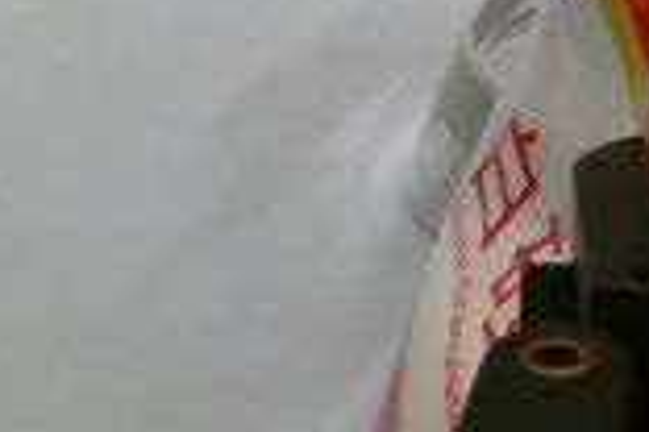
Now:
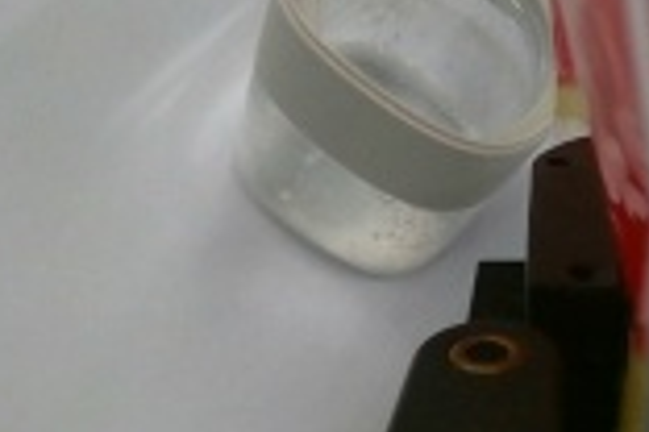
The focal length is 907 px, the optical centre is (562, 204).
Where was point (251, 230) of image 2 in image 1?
[413, 241]
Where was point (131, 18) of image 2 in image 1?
[327, 79]
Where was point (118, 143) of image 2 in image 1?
[317, 171]
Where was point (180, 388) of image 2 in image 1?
[360, 356]
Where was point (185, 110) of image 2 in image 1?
[365, 148]
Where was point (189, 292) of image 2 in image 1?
[367, 285]
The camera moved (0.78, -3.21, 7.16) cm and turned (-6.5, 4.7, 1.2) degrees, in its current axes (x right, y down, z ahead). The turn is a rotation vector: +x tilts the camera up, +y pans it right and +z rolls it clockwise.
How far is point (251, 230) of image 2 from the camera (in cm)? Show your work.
Same point in image 1: (413, 241)
Lens distortion: small
With the camera's turn undone = (413, 241) rotated by (6.5, -4.7, -1.2) degrees = (335, 142)
Shift in y = 142 - 230 = -88 px
Pixels from centre = 142 - 204 = -62 px
Depth = (focal length * move down - pixels from centre * move ahead) / shift = (907 * (-3.21) - (-62) * 7.16) / (-88) = (-2911.47 - (-443.92)) / (-88) = -2467.55 / (-88) = 28.0 cm
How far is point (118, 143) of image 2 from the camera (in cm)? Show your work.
Same point in image 1: (317, 171)
Lens distortion: small
With the camera's turn undone = (317, 171) rotated by (6.5, -4.7, -1.2) degrees = (230, 71)
Shift in x = 230 - 118 = 112 px
Pixels from centre = 230 - 562 = -332 px
Depth = (focal length * move right - pixels from centre * move ahead) / shift = (907 * 0.78 - (-332) * 7.16) / 112 = (707.46 - (-2377.12)) / 112 = 3084.58 / 112 = 27.5 cm
